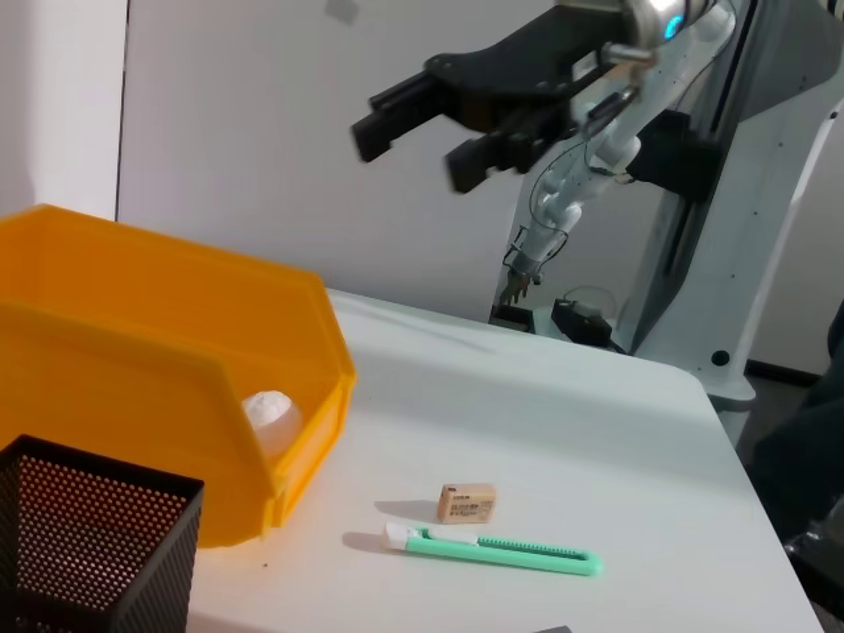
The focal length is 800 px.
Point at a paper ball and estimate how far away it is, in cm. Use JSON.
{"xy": [269, 413], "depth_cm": 46.6}
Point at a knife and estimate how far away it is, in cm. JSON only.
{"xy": [496, 551], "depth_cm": 44.9}
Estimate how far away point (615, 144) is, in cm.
182.9
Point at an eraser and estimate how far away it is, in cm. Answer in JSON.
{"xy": [468, 503], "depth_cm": 47.7}
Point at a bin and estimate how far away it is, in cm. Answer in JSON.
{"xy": [158, 305], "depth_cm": 50.5}
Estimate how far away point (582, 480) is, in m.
0.56
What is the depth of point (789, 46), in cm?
179.5
